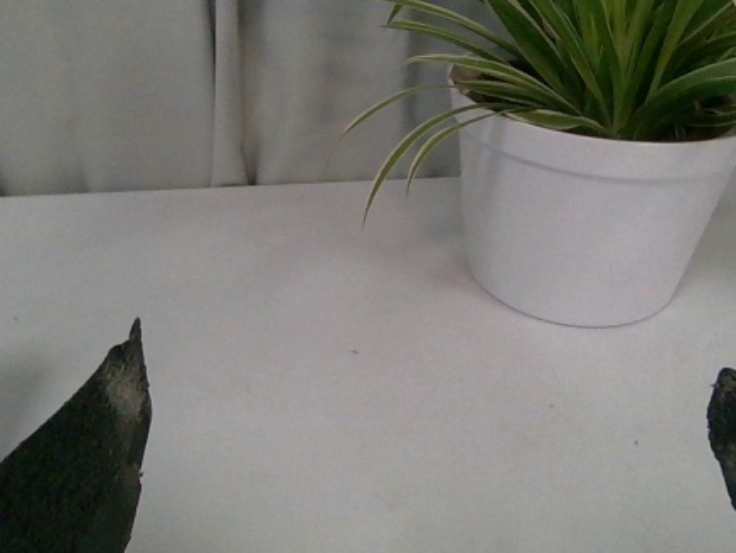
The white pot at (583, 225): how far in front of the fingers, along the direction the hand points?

24.1 centimeters

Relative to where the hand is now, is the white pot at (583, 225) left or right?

right

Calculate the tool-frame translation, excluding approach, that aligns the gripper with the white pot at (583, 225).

right: 11.2 centimeters, down: 10.9 centimeters

